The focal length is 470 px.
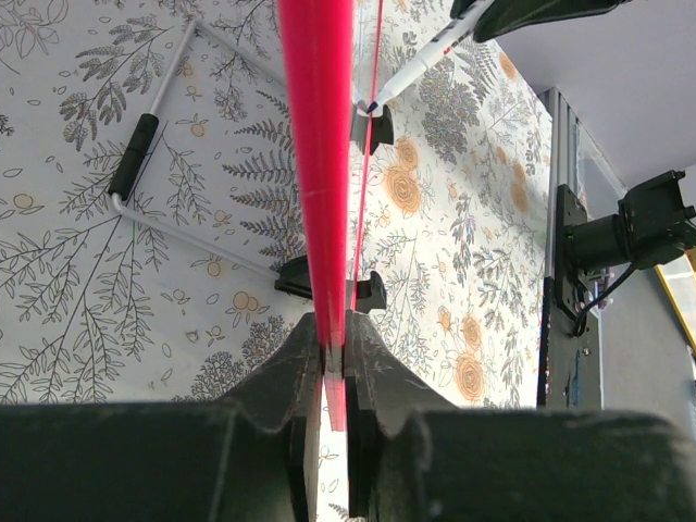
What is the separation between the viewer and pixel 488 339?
43.6 centimetres

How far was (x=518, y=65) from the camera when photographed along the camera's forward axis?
2.484 ft

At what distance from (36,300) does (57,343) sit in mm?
21

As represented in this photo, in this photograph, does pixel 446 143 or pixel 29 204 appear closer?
pixel 29 204

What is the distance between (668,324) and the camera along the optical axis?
0.826m

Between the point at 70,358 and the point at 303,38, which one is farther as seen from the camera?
the point at 70,358

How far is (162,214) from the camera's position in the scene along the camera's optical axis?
25.5cm

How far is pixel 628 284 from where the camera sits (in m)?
0.740

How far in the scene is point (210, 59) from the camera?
1.007 ft

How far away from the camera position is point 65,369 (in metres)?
0.205

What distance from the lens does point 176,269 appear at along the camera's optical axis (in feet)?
0.827

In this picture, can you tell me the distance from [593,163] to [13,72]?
2.673 ft

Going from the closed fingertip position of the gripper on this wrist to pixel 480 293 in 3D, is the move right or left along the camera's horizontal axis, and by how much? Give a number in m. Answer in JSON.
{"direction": "right", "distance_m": 0.129}

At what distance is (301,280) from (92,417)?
25.8 centimetres

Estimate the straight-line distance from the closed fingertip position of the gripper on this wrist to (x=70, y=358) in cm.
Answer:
13.7

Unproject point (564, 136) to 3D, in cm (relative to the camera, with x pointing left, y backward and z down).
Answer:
(-33.9, -73.0, -19.5)

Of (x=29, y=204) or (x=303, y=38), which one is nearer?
(x=303, y=38)

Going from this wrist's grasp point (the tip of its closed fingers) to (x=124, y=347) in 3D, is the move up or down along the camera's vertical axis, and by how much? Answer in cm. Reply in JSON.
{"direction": "down", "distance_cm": 2.1}

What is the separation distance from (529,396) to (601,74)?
56.1 centimetres

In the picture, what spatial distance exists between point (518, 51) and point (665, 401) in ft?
1.936

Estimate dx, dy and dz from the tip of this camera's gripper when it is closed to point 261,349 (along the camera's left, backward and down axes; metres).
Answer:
(0.048, -0.124, 0.032)

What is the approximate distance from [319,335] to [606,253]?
0.556 m

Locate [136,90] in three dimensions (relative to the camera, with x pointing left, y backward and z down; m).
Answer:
(0.121, -0.265, -0.097)

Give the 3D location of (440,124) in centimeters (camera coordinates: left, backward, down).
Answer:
(-9.6, -48.6, -14.1)

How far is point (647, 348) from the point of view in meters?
0.723

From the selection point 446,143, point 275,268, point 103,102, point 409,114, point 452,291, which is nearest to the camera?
point 103,102

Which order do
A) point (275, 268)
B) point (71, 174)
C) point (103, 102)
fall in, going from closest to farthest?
point (71, 174) → point (103, 102) → point (275, 268)
